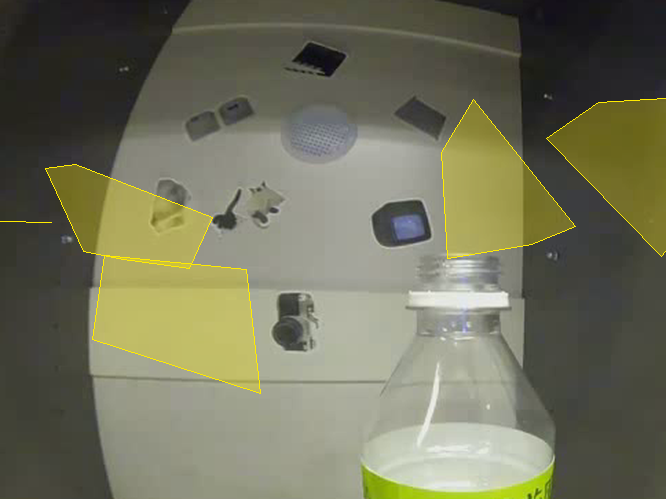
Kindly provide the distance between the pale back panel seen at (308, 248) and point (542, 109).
24.2 centimeters
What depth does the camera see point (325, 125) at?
37.4 centimeters
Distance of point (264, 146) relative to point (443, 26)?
24.1 centimeters
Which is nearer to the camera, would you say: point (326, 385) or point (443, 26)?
point (326, 385)
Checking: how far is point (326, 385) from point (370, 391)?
3.4 centimeters
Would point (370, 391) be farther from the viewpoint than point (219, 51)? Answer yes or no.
no
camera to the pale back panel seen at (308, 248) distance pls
34.4 centimeters
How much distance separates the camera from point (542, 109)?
34.3 centimeters
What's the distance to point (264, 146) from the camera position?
36.5 centimeters
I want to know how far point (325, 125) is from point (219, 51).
15.2 centimeters
